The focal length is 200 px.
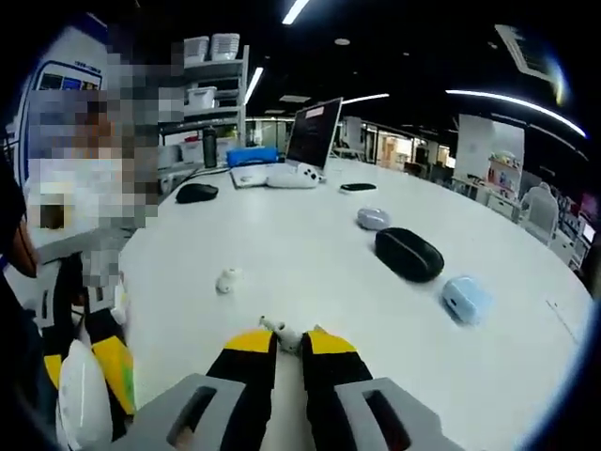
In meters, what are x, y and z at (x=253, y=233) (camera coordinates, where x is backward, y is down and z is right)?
(-0.258, -0.005, -0.053)

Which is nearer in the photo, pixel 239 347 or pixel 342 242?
pixel 239 347

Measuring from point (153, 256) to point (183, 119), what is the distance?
2119mm

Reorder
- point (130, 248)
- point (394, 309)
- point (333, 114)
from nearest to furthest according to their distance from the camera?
point (394, 309) < point (130, 248) < point (333, 114)

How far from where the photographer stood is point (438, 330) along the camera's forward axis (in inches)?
4.55

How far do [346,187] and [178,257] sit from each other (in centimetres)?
38.4

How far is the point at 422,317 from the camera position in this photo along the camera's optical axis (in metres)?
0.131

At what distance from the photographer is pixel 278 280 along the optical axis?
17.7 centimetres

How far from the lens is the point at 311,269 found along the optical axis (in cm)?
19.4

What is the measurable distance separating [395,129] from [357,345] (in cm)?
654.3

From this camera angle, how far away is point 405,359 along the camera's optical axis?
0.100m

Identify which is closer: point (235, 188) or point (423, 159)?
point (235, 188)

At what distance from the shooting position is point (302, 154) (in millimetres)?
649

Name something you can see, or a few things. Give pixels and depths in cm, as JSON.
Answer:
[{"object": "white table", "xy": [310, 254], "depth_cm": 21.8}, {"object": "white earbud", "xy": [283, 334], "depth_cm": 11.0}]

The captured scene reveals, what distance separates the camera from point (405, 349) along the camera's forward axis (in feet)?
0.350

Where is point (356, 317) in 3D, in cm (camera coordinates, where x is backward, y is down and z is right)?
(-13.8, 6.1, 4.8)

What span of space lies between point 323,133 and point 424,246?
471mm

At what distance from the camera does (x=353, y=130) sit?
5272mm
